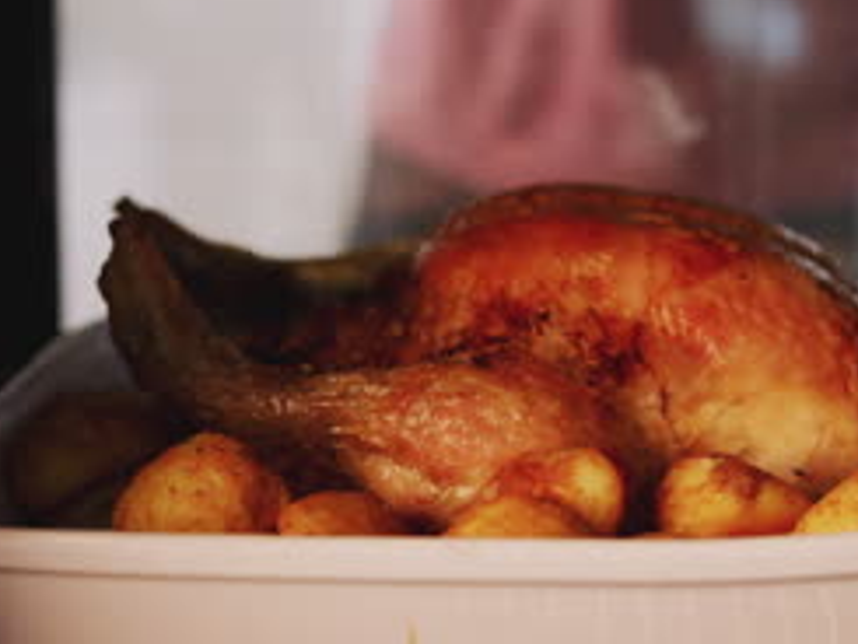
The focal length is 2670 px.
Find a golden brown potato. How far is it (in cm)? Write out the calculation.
Position in the image: (201, 491)
Edge pixels: (120, 498), (281, 481)
Apparent span = sqrt((281 - 120)^2 + (498 - 481)^2) = 162 px
Real span: about 4.5 cm
Distance = focal length * real span / apparent span = 2670 * 4.5 / 162 = 74.2 cm
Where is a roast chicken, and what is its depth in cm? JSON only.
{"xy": [516, 348], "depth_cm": 82.6}
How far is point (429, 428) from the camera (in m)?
0.80
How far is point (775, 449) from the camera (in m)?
0.81
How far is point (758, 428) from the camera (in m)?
0.81
